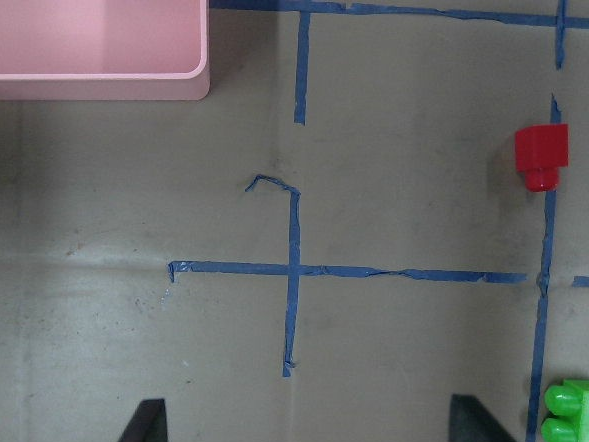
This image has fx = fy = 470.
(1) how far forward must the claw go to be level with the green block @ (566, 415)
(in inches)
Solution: roughly 10.1in
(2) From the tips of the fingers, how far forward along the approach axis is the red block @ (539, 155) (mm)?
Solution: roughly 254mm
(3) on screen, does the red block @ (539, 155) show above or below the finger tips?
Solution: above
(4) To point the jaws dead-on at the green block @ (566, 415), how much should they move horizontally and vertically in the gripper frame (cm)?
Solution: right: 26.1cm; down: 13.4cm
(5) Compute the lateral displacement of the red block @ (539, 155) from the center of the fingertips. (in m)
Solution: right: 0.219m
